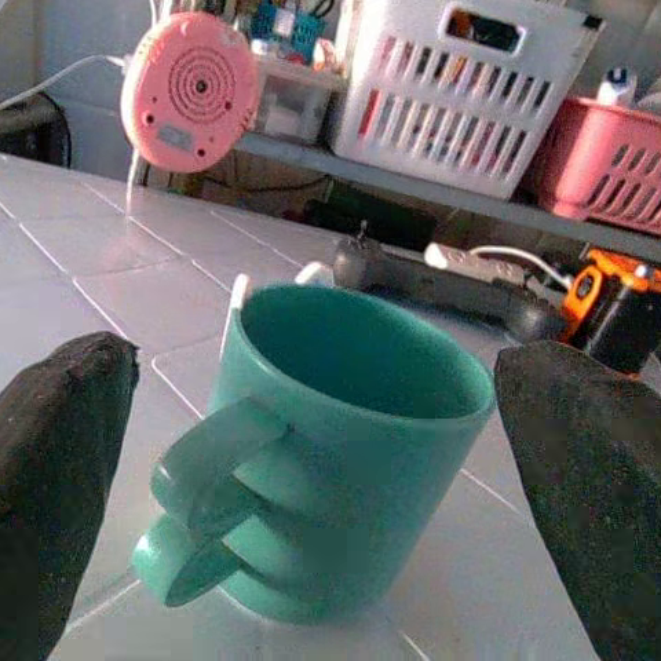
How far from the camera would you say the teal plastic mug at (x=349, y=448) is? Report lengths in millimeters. 144 millimeters
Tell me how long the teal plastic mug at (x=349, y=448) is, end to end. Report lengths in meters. 0.118 meters
